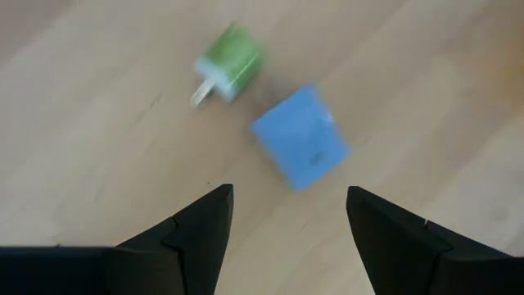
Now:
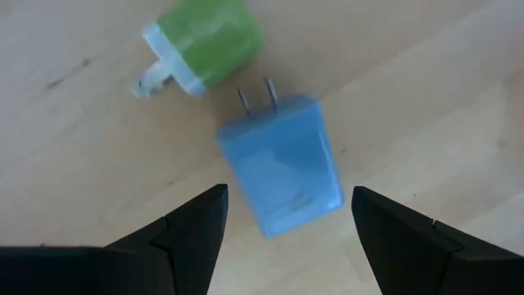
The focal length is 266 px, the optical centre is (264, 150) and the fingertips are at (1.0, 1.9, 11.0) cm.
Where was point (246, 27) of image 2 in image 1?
[253, 48]
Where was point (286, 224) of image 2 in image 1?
[309, 176]
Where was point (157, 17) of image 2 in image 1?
[203, 52]
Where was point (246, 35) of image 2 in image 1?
[255, 53]
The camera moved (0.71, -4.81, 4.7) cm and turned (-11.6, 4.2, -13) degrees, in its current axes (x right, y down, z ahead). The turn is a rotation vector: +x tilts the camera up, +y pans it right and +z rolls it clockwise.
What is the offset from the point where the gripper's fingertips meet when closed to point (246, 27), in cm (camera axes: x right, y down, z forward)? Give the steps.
Match in image 1: (253, 48)
Lens distortion: small
Without the rotation = (253, 48) rotated by (11.6, -4.2, 13) degrees = (264, -22)
Shift in y = -22 - 27 = -49 px
Pixels from centre = -22 - 150 = -172 px
Depth = (focal length * move down - pixels from centre * move ahead) / shift = (266 * (-4.81) - (-172) * 4.7) / (-49) = (-1279.46 - (-808.4)) / (-49) = -471.06 / (-49) = 9.6 cm
Right of the camera = (x - centre x) * depth / focal length = (246 - 264) * 9.6 / 266 = -0.6 cm
Down from the camera = (y - centre y) * depth / focal length = (27 - 150) * 9.6 / 266 = -4.4 cm
From the fingertips = (right, down, depth) - fingertips = (-0.6, -4.4, 9.6) - (1.0, 1.9, 11.0) = (-1.6, -6.3, -1.4) cm
Between the fingers? no
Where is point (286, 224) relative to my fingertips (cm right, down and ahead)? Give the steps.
Match in image 1: (309, 176)
Lens distortion: small
Without the rotation = (309, 176) rotated by (11.6, -4.2, 13) degrees = (288, 130)
Shift in y = 130 - 224 = -94 px
Pixels from centre = 130 - 150 = -20 px
Depth = (focal length * move down - pixels from centre * move ahead) / shift = (266 * (-4.81) - (-20) * 4.7) / (-94) = (-1279.46 - (-94)) / (-94) = -1185.46 / (-94) = 12.6 cm
Right of the camera = (x - centre x) * depth / focal length = (286 - 264) * 12.6 / 266 = 1.0 cm
Down from the camera = (y - centre y) * depth / focal length = (224 - 150) * 12.6 / 266 = 3.5 cm
From the fingertips = (right, down, depth) - fingertips = (1.0, 3.5, 12.6) - (1.0, 1.9, 11.0) = (0.0, 1.6, 1.6) cm
Between the fingers? no
